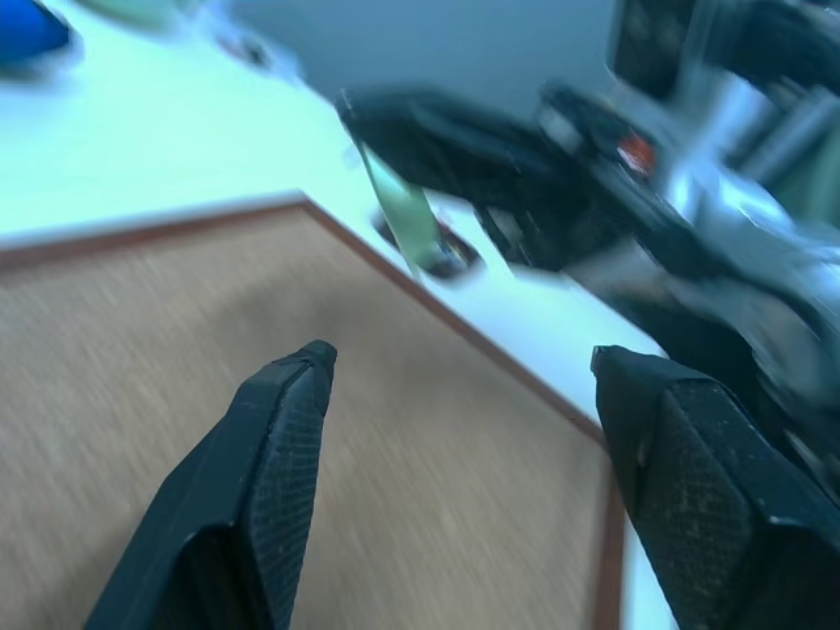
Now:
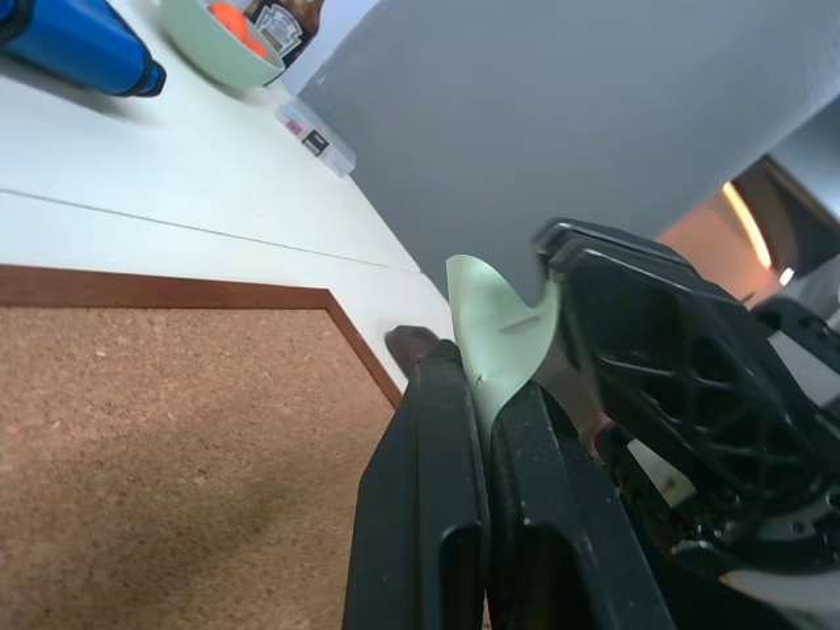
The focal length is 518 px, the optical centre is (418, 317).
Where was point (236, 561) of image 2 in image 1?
hidden
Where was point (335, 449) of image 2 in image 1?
[343, 324]
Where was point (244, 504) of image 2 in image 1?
hidden
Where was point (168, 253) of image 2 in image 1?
[135, 199]
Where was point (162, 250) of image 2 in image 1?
[127, 197]
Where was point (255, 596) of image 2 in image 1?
hidden
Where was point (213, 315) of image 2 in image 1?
[193, 240]
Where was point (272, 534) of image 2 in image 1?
hidden
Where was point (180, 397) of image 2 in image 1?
[184, 312]
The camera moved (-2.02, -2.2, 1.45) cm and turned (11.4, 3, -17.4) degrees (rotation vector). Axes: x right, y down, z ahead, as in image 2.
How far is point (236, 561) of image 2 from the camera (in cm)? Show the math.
In image 1: hidden, so can't triangulate
Depth ≈ 16.9 cm
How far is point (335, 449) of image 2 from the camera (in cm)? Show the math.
In image 1: (343, 324)
Lens distortion: small
With the camera's turn undone = (343, 324) rotated by (-11.4, -3, 17.4) degrees = (299, 400)
Parallax in y = 400 - 449 = -49 px
Pixels from centre = 400 - 317 = 83 px
Depth = (focal length · move down - pixels from centre · move ahead) / parallax = (518 · (-2.2) - 83 · 1.45) / (-49) = (-1139.6 - 120.35) / (-49) = -1259.95 / (-49) = 25.7 cm
